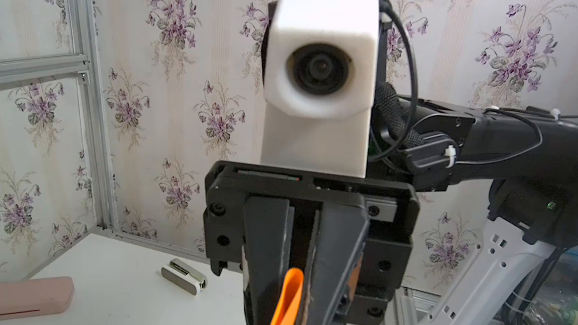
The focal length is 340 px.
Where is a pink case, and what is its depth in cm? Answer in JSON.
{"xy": [19, 299], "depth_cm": 61.8}
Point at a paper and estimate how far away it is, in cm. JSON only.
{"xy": [288, 311], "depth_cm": 10.1}
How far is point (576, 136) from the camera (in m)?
0.311
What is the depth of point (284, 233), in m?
0.132
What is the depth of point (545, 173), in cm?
32.4
